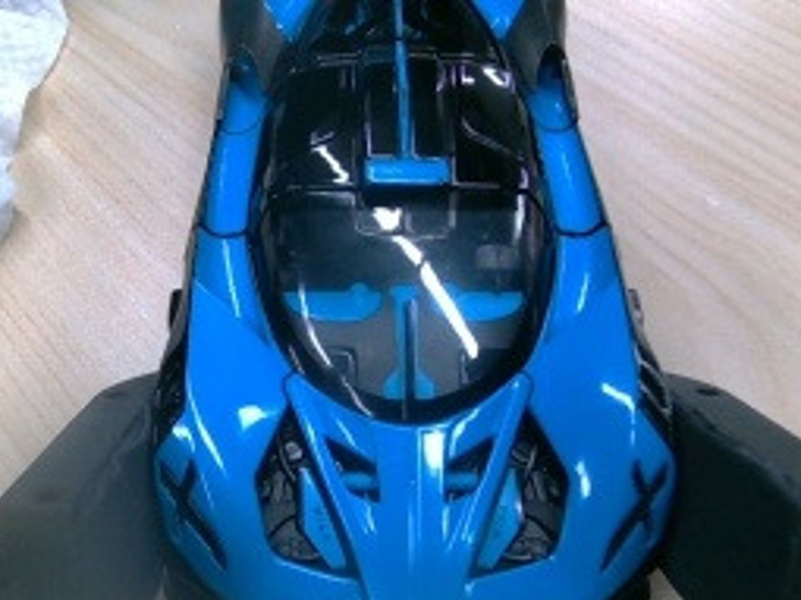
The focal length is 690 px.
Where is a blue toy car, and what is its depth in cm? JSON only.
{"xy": [413, 475], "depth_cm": 8.3}
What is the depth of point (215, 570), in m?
0.076
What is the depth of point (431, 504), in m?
0.083
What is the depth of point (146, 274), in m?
0.129
